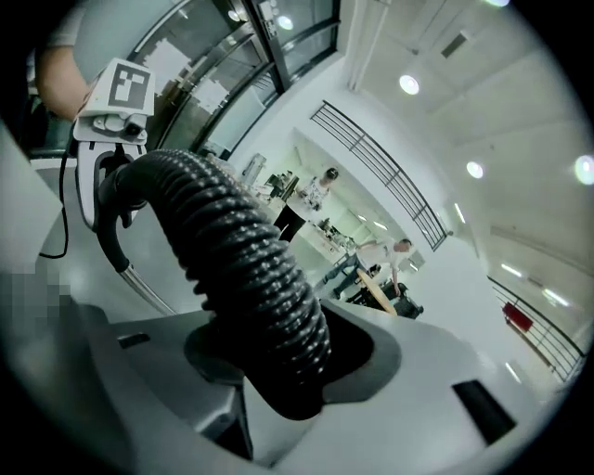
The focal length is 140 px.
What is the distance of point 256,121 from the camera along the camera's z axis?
2.68 metres

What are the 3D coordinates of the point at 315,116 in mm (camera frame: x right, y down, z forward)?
(676, -3576, 3590)

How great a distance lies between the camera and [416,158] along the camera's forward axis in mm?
3415

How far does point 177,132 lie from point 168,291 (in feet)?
7.21

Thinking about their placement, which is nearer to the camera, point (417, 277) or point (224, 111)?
point (224, 111)

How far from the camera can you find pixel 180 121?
1360 millimetres

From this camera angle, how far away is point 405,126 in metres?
3.21

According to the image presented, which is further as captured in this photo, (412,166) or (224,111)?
(412,166)

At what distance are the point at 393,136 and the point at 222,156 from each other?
503.0 cm

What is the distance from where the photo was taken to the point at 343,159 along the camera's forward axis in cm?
374.2

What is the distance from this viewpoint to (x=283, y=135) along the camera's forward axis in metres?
3.58

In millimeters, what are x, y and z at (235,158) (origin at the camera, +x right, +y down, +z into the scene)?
(-1359, -1745, 2953)

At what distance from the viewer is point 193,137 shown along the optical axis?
1.80 metres

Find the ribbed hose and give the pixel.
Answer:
[232,250]

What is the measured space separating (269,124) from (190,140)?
1739mm

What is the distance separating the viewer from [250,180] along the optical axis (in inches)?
150.72

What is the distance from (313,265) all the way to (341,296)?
37.30 inches

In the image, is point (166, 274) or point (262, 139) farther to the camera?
point (262, 139)
